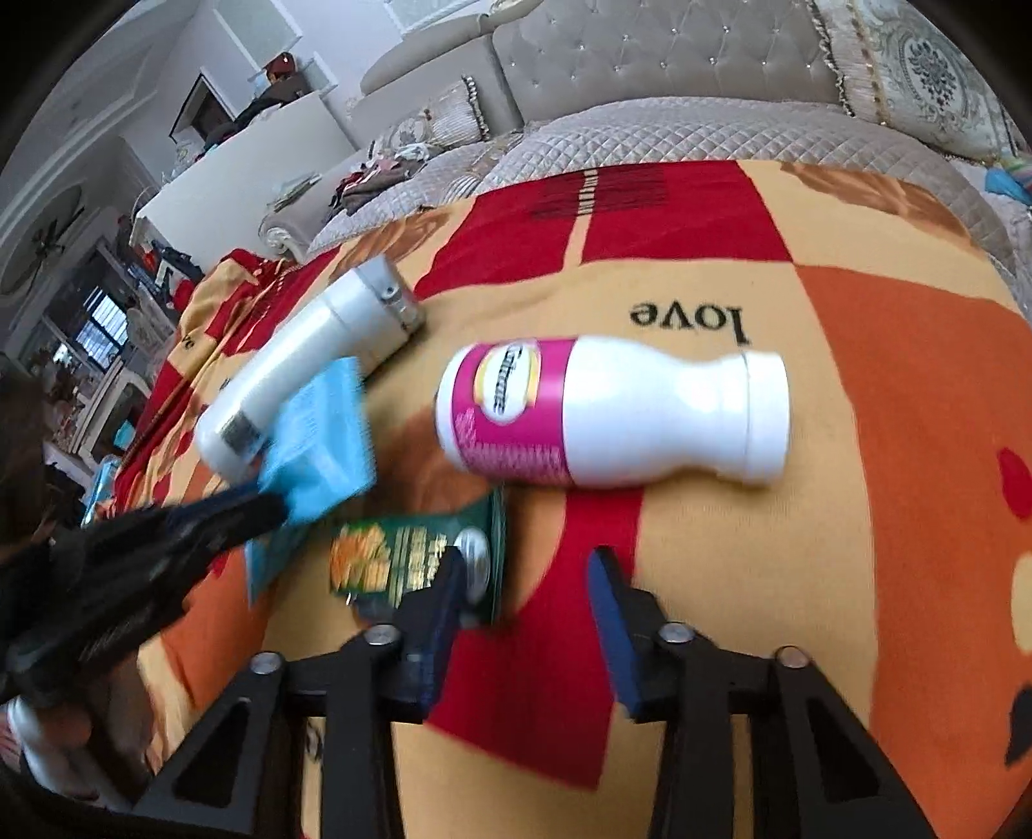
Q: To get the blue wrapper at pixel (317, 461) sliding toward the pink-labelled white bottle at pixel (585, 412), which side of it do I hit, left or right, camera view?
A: left
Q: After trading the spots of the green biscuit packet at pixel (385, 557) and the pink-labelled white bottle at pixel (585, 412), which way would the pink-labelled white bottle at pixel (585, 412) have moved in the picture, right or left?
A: left
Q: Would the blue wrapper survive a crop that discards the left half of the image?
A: no
